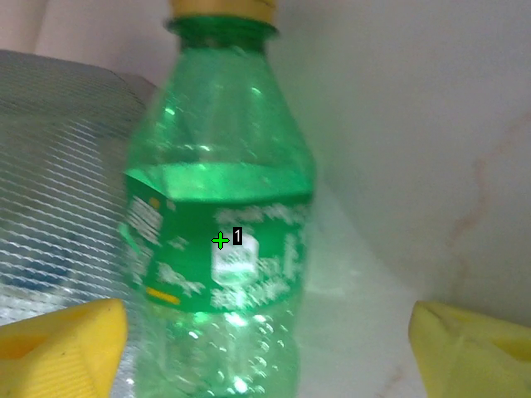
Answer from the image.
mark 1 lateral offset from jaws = Left by 0.5 inches
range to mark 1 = 3.1 inches
